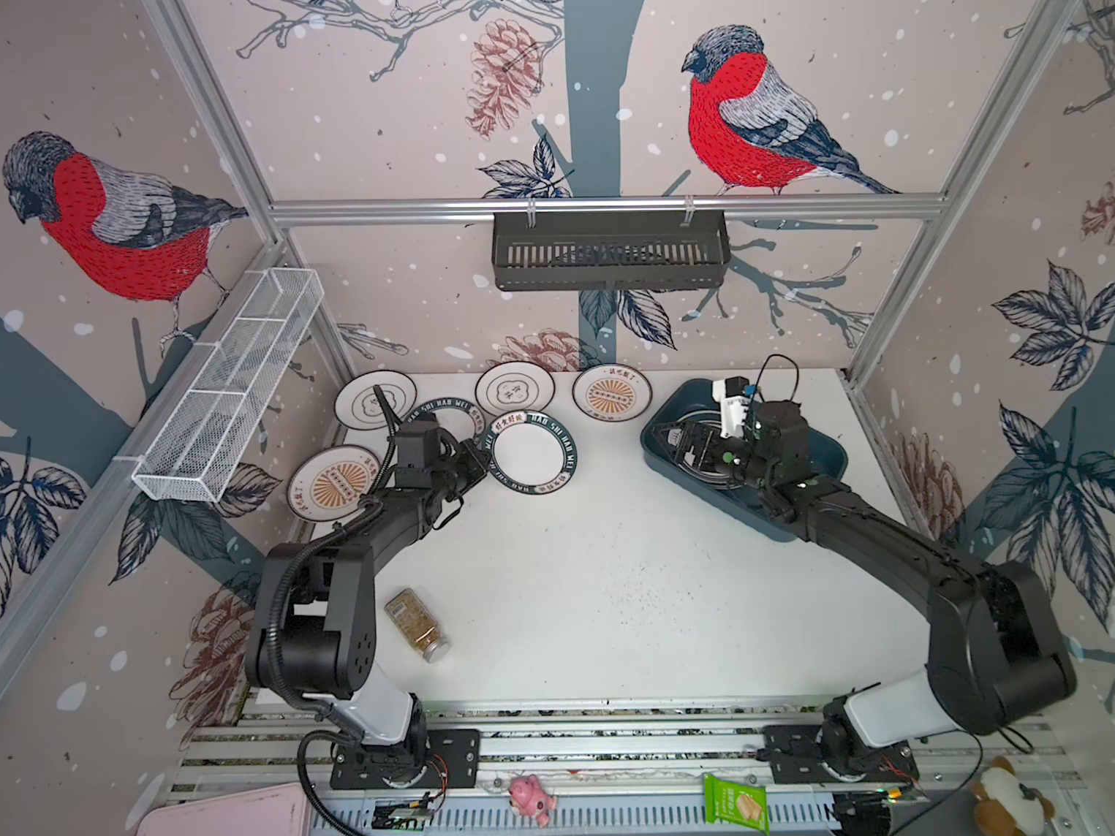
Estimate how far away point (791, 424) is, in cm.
65.5
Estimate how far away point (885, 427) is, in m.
1.165
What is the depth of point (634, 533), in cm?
97.0
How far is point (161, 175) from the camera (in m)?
0.731
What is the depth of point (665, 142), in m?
0.891
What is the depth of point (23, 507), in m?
0.549
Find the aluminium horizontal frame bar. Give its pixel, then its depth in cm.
(277, 207), 93.5 cm
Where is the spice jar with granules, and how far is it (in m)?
(410, 612), 0.833 m
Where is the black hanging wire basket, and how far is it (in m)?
(530, 251), 0.953 m
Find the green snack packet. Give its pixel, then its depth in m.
(747, 805), 0.695 m
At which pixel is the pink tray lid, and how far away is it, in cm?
(248, 830), 67.7 cm
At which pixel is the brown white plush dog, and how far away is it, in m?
(1004, 808), 0.682 m
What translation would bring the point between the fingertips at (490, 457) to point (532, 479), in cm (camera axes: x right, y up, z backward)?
7.5, -4.2, -1.2
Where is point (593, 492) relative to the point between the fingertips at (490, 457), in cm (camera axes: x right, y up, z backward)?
18.6, -7.2, -7.3
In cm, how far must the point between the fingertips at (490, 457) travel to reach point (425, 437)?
22.3
